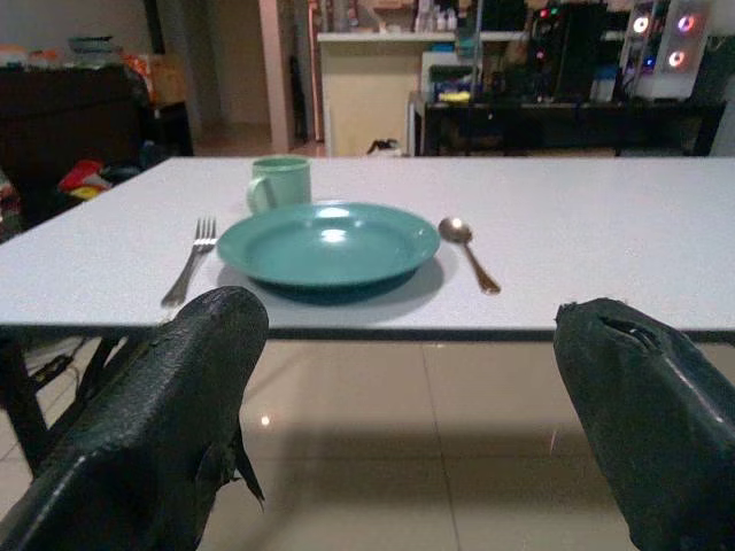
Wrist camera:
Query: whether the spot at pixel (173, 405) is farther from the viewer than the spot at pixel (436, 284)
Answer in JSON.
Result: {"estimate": false}
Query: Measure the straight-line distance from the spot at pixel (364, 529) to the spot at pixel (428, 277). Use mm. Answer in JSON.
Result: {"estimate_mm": 665}
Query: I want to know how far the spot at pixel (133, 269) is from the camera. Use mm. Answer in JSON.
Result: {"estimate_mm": 494}
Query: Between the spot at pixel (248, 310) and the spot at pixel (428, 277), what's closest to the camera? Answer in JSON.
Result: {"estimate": "spot at pixel (248, 310)"}
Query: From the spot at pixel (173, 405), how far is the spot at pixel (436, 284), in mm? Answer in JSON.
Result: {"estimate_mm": 406}
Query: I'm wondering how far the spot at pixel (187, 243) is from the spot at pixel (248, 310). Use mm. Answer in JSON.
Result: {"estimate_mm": 494}
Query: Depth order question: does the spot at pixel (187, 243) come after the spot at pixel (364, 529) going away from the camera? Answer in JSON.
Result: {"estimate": false}
